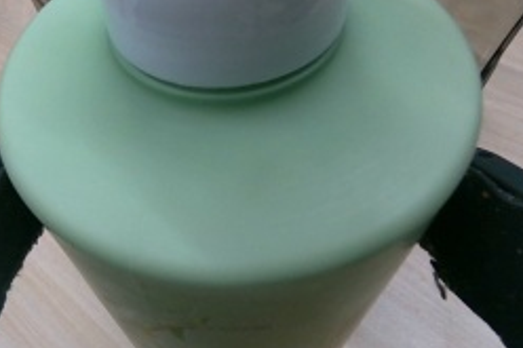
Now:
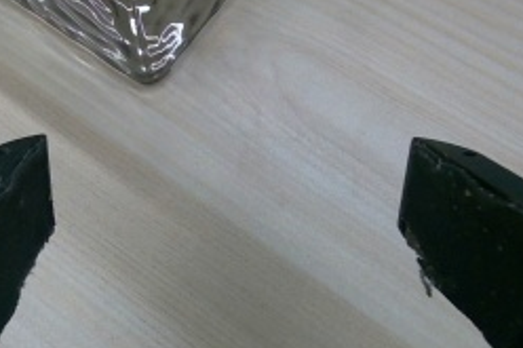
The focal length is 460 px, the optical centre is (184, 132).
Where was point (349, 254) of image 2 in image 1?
out of view
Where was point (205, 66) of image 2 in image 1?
hidden
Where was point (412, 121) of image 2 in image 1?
out of view
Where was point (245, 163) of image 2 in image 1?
[449, 334]
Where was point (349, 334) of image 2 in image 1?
out of view
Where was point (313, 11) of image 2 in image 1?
hidden
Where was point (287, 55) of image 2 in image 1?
hidden
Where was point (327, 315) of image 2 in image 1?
out of view
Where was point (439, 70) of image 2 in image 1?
out of view
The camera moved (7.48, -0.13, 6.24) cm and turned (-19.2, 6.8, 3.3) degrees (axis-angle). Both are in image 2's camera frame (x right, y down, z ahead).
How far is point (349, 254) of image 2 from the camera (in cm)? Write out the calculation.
Match in image 1: out of view, so can't triangulate
Estimated depth ≈ 16.7 cm
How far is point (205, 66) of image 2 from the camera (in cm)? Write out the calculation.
Match in image 1: hidden, so can't triangulate
Estimated depth ≈ 19.3 cm
